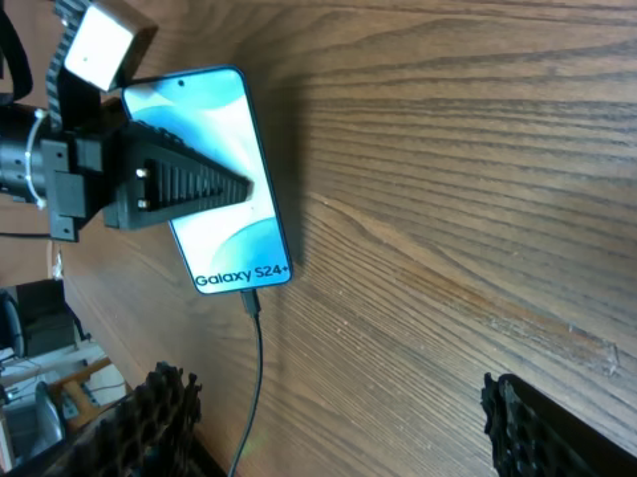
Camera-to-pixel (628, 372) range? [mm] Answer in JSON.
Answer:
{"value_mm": 184}
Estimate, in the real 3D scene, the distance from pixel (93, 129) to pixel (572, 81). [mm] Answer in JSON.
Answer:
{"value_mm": 245}
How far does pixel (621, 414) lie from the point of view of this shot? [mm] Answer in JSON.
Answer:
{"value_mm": 189}
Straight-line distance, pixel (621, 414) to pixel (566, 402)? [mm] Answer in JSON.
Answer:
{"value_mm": 24}
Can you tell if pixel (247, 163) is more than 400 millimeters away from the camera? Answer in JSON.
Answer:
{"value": false}
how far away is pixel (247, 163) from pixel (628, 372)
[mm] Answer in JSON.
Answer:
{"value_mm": 237}
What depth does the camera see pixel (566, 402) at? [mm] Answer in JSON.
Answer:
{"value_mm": 207}
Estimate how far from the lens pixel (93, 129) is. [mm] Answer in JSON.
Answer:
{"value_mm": 246}
